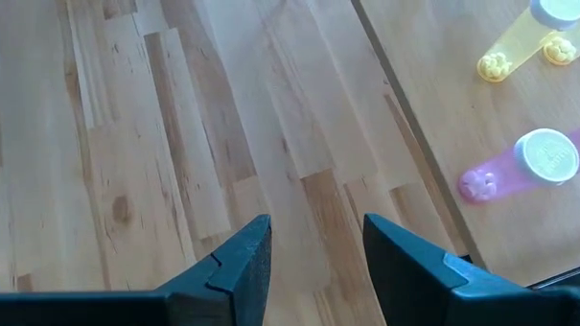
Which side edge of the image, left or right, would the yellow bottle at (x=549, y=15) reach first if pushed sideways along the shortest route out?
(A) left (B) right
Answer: B
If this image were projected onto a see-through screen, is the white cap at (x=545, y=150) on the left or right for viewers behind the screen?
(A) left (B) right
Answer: A
